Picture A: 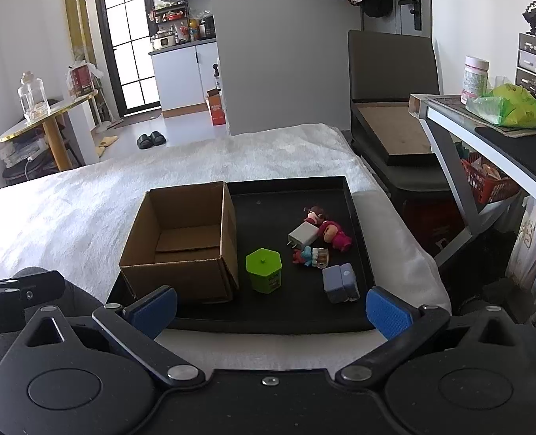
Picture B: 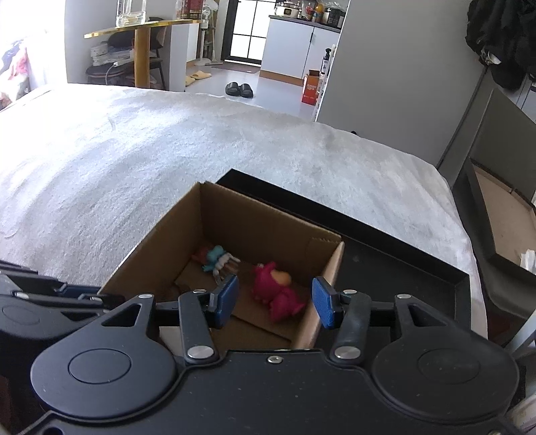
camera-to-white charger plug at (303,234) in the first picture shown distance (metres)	0.492
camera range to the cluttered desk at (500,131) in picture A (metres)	0.302
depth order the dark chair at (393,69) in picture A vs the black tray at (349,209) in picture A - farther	dark chair
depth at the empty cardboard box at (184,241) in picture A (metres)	0.519
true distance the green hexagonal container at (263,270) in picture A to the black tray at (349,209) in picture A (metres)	0.232
